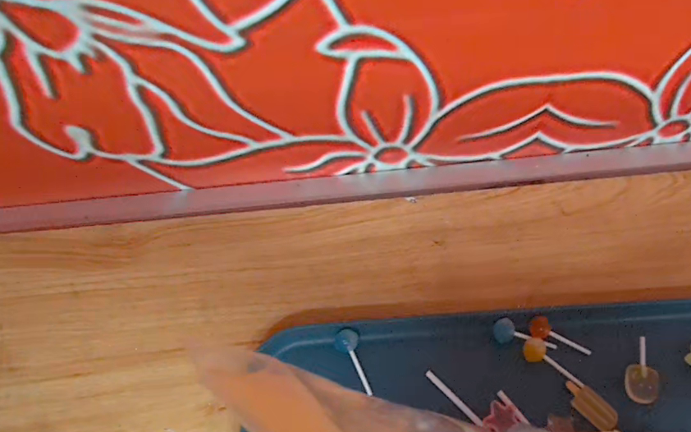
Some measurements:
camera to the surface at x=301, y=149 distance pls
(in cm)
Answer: 42.0
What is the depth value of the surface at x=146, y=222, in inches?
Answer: 16.2
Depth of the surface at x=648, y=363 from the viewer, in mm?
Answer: 331
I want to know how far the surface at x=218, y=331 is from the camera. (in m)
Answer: 0.366
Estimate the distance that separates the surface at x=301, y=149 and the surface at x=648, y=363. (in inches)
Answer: 10.9
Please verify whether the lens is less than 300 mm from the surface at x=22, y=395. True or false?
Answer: false
